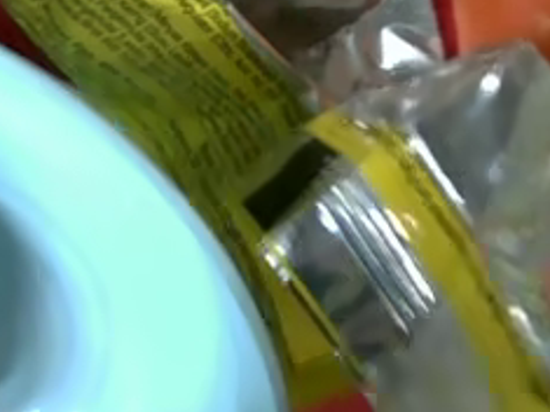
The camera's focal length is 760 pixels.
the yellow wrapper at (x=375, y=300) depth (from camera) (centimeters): 8.4
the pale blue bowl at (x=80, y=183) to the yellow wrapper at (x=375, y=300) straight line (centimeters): 5.5
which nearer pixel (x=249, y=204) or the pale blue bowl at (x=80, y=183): pixel (x=249, y=204)
